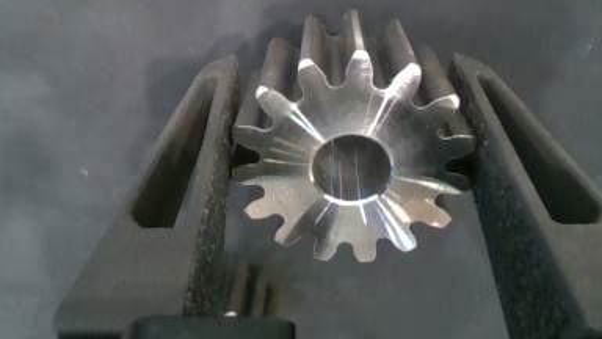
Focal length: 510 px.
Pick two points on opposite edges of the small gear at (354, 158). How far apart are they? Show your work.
Actual size ≈ 5.4 cm
Edges: (354, 11), (354, 255)
Apparent size = 255 - 11 = 244 px
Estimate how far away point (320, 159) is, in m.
0.108
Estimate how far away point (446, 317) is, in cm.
18.0
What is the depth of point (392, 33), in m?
0.113
